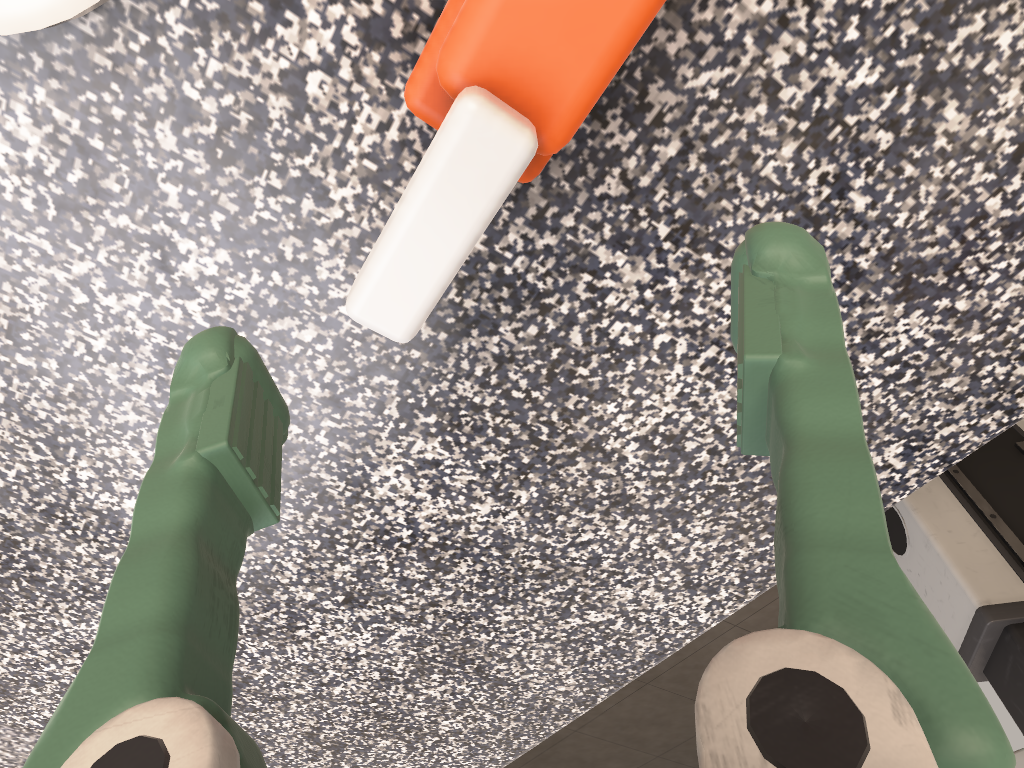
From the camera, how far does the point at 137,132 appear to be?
0.250m

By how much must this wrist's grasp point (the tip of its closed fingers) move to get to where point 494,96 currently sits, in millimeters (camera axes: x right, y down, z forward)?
(-1, -76, 52)

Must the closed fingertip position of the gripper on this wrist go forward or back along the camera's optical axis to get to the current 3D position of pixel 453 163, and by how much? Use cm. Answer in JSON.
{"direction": "forward", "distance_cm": 5.0}

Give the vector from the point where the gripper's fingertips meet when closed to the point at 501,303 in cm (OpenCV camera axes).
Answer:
(-0.1, -2.8, 16.4)

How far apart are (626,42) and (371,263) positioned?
0.105 meters

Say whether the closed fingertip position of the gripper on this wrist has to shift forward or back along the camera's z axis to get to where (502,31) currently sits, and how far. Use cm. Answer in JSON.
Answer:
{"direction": "forward", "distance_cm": 4.2}

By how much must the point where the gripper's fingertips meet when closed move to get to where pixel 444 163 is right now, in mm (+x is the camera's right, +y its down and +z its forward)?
(-16, -55, 50)

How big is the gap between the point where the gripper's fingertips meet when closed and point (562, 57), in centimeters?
9.9

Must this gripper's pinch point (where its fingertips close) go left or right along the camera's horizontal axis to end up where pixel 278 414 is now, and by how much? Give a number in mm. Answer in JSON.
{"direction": "left", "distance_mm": 48}

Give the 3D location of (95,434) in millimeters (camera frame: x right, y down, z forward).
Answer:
(-236, 29, 347)

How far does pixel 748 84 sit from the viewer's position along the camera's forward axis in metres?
0.242

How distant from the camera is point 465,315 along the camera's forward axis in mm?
303

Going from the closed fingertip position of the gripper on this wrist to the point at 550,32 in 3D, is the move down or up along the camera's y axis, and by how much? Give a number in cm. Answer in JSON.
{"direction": "up", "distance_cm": 9.1}

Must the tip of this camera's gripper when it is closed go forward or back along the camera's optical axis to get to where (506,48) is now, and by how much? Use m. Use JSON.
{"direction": "forward", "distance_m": 0.045}

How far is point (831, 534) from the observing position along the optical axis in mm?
68

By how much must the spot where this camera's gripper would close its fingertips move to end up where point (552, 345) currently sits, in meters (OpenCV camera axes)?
(0.025, -0.008, 0.179)

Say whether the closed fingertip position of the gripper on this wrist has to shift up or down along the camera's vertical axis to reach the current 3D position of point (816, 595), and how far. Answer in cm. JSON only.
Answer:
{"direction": "down", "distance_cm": 3.3}

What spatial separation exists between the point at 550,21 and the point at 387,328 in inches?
4.34

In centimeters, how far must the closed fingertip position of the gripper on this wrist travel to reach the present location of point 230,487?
6.1

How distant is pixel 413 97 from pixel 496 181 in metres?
0.061
